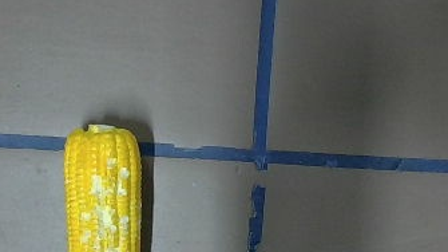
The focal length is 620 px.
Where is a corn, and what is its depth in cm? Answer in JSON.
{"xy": [103, 156], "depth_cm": 40.0}
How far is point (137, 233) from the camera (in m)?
0.427
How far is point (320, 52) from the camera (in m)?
0.438
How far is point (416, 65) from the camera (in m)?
0.443
